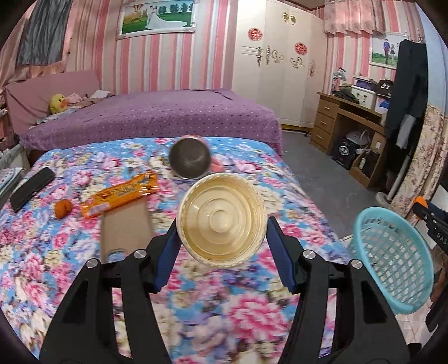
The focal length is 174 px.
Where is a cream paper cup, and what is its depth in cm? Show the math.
Location: (222, 219)
Opposite edges: (194, 184), (250, 257)
Size in pixels = √((250 - 194)² + (257 - 184)²) = 92 px
True size ≈ 5.6 cm
Distance from the camera = focal length × true size / size in pixels = 174 × 5.6 / 92 = 10.6 cm
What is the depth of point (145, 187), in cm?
26.5
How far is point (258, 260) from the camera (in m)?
0.180
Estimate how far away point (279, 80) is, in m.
2.126
